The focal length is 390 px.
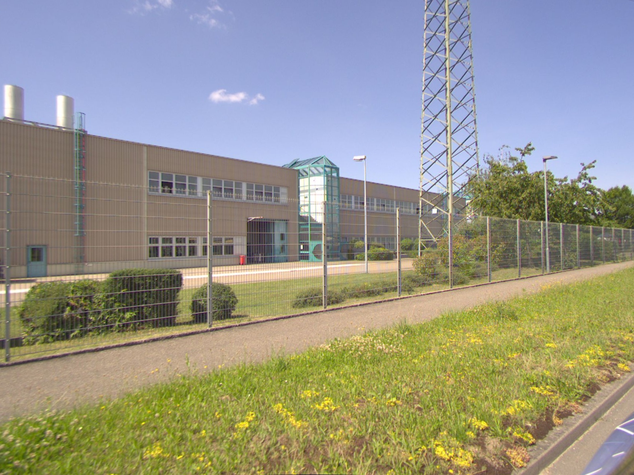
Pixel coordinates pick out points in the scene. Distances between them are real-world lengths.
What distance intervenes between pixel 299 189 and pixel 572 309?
45704 mm

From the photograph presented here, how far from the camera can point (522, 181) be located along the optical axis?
2152 cm

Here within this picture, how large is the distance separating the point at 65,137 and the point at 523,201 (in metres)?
30.9

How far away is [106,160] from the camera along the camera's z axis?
3057 cm

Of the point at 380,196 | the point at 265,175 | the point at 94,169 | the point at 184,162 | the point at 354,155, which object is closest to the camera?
the point at 354,155

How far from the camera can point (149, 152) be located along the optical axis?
33002 mm

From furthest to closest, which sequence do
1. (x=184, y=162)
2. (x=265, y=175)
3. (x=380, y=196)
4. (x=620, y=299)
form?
1. (x=380, y=196)
2. (x=265, y=175)
3. (x=184, y=162)
4. (x=620, y=299)

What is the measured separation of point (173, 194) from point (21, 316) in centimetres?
2807

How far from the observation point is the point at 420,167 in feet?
94.3

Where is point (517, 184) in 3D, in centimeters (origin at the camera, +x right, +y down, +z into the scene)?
(1076, -276, 2119)

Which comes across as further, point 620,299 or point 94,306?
point 620,299

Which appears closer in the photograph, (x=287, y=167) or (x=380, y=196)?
(x=287, y=167)

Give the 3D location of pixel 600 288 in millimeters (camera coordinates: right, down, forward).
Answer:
(7600, 1309, 10640)

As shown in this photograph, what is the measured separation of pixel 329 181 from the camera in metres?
48.9

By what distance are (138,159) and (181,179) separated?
4.00m

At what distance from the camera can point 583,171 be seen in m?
23.0

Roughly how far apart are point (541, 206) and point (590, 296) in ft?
41.7

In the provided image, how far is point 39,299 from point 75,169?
82.7 ft

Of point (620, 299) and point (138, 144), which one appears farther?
point (138, 144)

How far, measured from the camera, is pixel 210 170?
37.0 meters

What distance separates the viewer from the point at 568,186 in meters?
19.8

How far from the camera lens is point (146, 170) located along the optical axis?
32.8 metres

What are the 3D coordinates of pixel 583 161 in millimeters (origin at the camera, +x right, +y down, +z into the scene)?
(15564, -4296, 23122)
